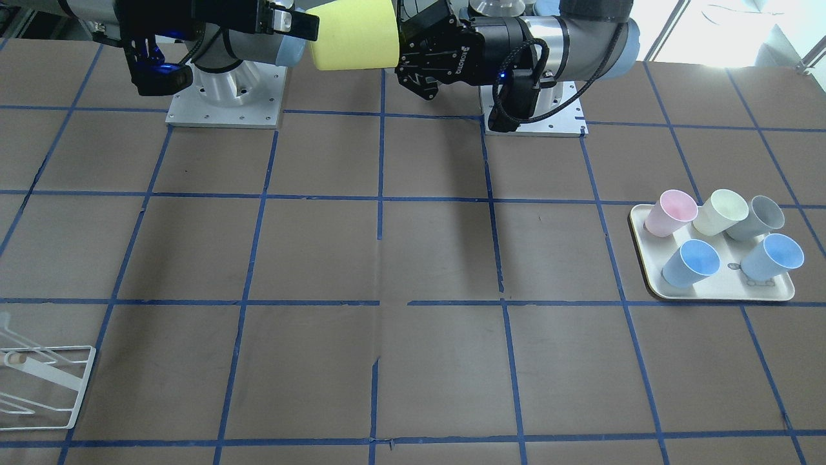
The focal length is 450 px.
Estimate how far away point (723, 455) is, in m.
0.746
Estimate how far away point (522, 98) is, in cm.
48.1
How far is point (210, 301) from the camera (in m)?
0.837
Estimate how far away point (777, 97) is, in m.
1.183
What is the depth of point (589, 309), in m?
0.865
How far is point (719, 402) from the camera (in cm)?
78.9
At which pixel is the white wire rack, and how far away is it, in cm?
(42, 387), 74.3 cm
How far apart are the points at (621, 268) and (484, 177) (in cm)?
34.3
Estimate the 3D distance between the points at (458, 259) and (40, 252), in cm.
81.3
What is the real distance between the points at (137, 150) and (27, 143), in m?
0.241
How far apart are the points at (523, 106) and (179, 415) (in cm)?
71.4
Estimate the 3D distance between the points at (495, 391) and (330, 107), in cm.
74.3
